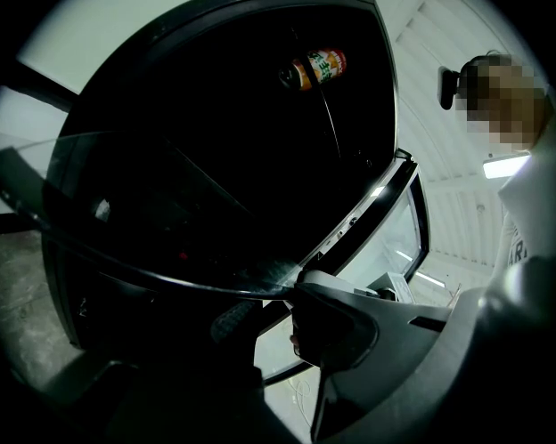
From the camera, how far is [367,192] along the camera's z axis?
10.22 inches

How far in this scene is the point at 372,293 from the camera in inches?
5.19

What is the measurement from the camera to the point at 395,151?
23.4cm

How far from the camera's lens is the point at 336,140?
0.211 meters
